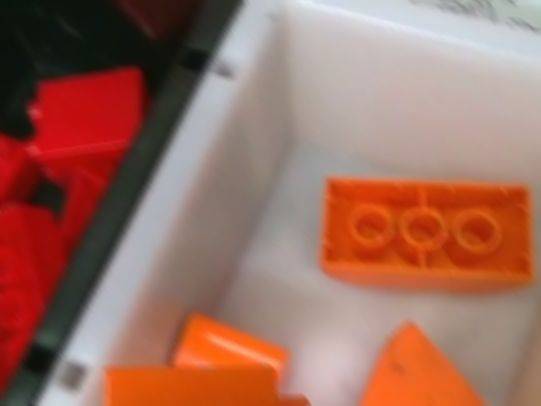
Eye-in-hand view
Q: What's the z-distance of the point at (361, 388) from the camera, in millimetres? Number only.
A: 209
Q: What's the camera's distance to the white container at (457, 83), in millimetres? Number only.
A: 183
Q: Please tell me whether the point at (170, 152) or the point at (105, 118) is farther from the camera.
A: point at (105, 118)
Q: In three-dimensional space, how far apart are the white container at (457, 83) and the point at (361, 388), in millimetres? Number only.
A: 99
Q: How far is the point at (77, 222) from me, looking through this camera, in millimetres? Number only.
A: 211
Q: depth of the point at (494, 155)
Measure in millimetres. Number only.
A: 204
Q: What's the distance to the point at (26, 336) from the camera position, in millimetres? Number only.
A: 195
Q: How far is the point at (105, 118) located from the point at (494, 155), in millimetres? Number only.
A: 129
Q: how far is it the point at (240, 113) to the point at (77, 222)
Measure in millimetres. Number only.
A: 74
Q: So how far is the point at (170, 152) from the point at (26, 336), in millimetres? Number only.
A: 83
